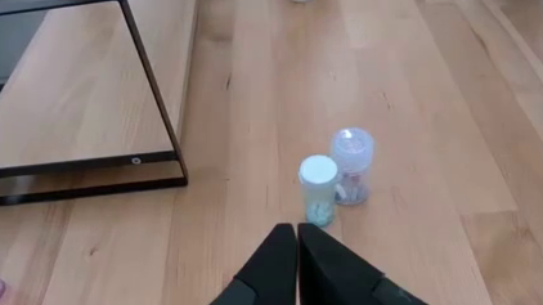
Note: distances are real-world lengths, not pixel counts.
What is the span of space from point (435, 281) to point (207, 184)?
204mm

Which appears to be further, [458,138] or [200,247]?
[458,138]

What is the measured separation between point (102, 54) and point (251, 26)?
19.4cm

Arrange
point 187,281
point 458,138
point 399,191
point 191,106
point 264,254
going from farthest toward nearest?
point 191,106, point 458,138, point 399,191, point 187,281, point 264,254

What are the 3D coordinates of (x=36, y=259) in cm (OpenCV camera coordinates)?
(-19.9, 9.0, 34.3)

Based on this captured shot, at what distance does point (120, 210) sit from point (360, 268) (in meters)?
0.332

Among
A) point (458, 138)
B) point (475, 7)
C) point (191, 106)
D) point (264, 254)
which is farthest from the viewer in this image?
point (475, 7)

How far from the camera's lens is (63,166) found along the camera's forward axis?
0.356 meters

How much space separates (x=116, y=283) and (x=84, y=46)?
0.287 m

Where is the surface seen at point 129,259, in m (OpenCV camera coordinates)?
(-0.116, 0.087, 0.334)

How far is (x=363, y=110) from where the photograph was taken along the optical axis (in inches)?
16.71

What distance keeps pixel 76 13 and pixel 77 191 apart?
265 mm

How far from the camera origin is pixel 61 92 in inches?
16.60

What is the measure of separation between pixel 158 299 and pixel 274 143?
178mm

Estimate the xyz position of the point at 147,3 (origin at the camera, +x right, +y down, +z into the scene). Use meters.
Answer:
(-0.159, -0.190, 0.532)

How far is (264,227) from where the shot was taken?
34.2 cm

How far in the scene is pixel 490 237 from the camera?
12.45 inches

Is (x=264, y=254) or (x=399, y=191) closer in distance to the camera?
(x=264, y=254)

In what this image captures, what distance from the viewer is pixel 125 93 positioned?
410mm

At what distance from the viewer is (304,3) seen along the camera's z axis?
22.84 inches

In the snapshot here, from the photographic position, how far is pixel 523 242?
310mm

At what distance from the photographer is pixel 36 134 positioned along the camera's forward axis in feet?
1.249

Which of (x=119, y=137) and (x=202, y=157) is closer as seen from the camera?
(x=119, y=137)
